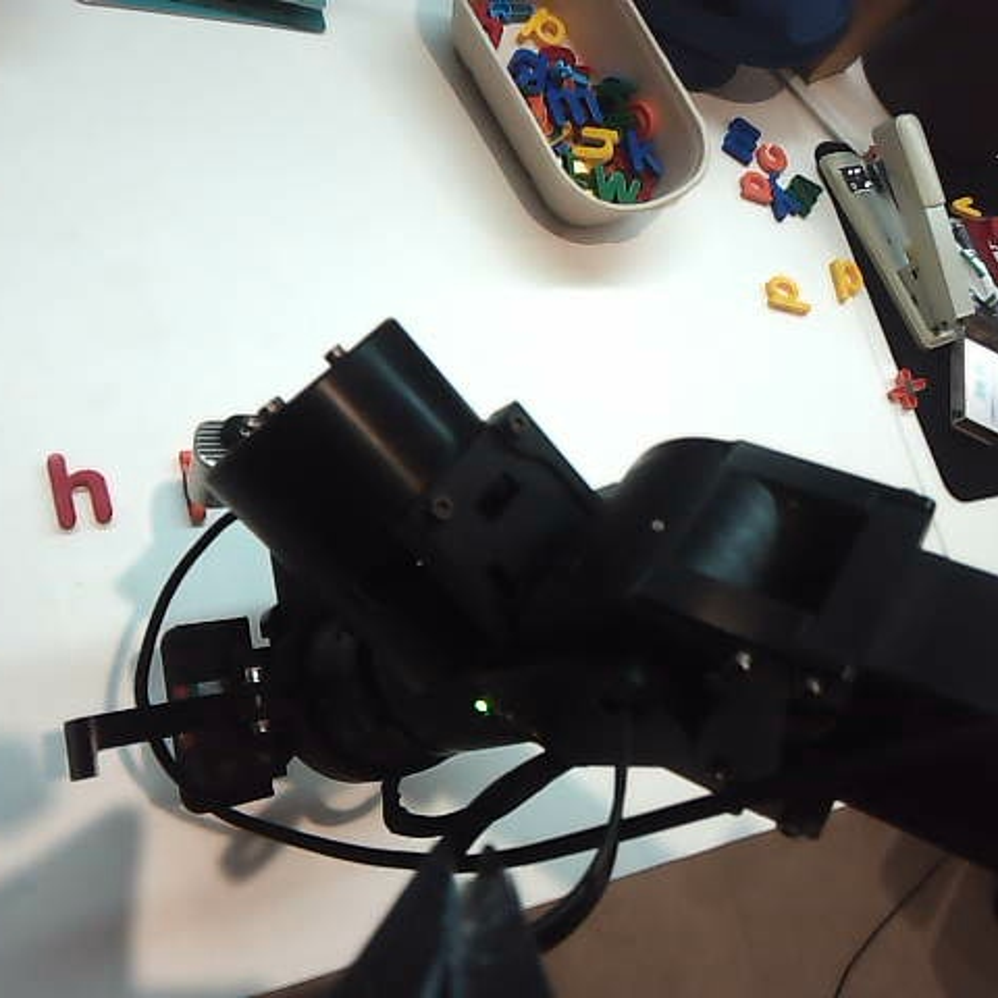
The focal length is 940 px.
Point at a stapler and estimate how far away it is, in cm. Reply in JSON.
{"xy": [890, 192], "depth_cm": 67.2}
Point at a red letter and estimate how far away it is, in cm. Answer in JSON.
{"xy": [86, 479], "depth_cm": 39.8}
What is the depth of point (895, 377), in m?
0.654
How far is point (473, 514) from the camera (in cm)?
21.0
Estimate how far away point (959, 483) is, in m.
0.639
